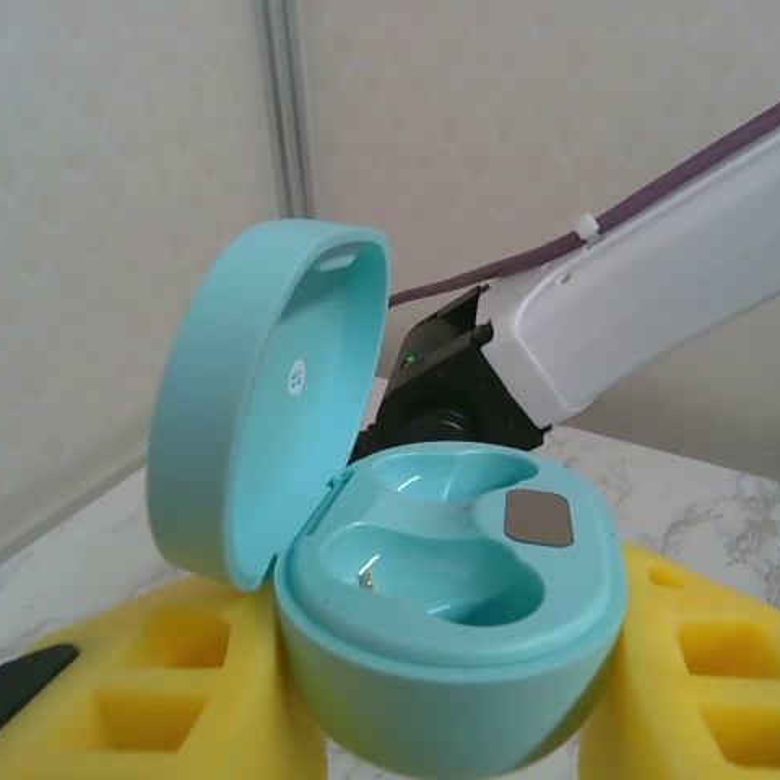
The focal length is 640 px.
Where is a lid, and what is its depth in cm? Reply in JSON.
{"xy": [272, 407], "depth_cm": 8.6}
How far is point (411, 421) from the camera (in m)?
0.27
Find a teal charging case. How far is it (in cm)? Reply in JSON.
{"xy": [447, 577], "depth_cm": 8.2}
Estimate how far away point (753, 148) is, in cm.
22.7
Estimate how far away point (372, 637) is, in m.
0.07
